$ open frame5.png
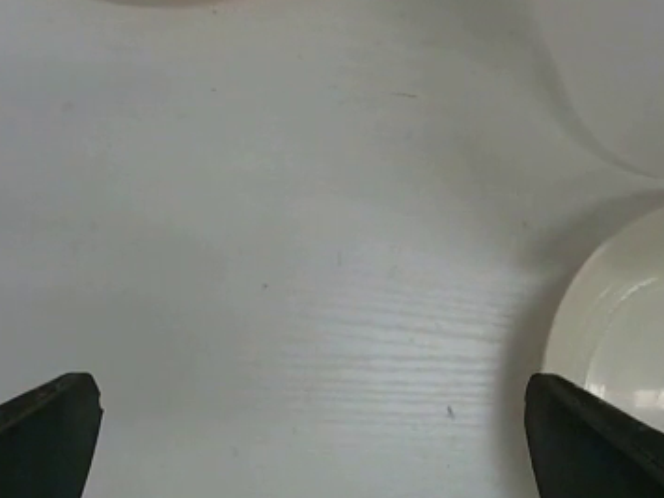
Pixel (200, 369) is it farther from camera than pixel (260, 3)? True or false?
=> False
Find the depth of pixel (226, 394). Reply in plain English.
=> The depth is 11.1 inches.
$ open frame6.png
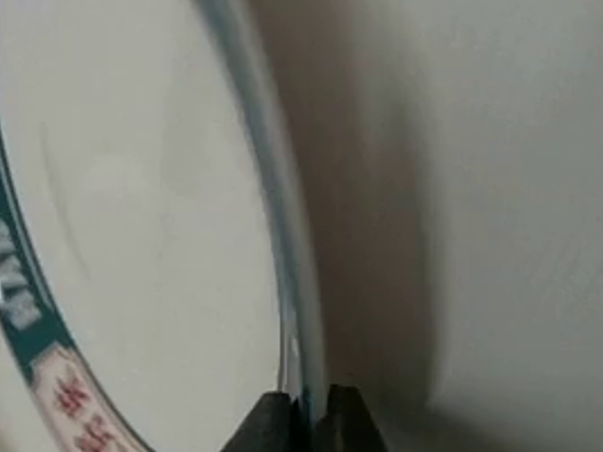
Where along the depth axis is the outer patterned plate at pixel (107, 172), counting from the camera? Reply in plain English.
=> I'd say 8.0 inches.
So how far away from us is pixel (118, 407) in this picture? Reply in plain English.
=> Close to 9.1 inches.
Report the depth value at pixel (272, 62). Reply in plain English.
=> 6.1 inches or so.
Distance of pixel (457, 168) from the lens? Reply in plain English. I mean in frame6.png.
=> 4.8 inches.
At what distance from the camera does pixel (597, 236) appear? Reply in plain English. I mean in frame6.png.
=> Depth: 4.1 inches.
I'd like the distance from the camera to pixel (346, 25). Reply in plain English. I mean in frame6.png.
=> Its depth is about 5.4 inches.
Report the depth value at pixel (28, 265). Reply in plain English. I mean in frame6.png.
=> About 9.9 inches from the camera.
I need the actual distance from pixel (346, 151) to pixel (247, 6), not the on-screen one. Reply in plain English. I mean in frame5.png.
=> About 3.3 inches.
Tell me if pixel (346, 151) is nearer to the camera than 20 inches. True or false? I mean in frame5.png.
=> True
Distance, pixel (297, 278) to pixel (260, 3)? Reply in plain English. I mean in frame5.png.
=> roughly 5.3 inches
